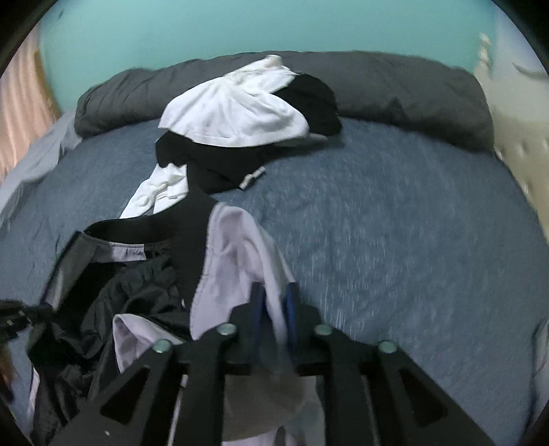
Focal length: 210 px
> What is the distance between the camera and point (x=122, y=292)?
It's about 206 mm away.
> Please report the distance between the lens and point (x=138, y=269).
219 mm or so.
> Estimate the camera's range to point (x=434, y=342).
About 174 mm from the camera.
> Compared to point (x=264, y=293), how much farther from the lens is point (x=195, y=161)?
245 mm more distance.
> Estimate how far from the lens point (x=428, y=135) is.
Roughly 475 mm.
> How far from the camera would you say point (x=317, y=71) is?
Around 472 mm.
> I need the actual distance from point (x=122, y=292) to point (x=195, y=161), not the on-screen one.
The distance is about 259 mm.
